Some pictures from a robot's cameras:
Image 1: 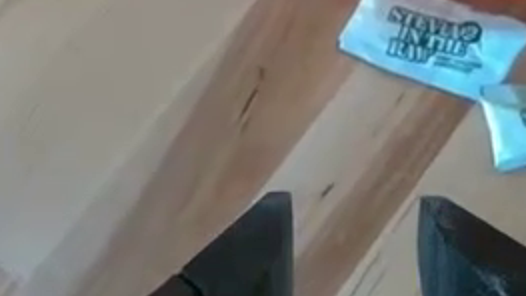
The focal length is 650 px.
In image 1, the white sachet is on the right.
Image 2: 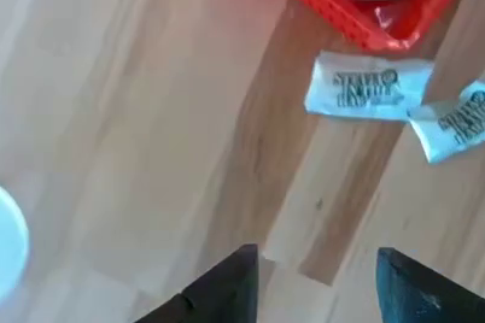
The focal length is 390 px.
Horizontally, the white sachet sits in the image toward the right.
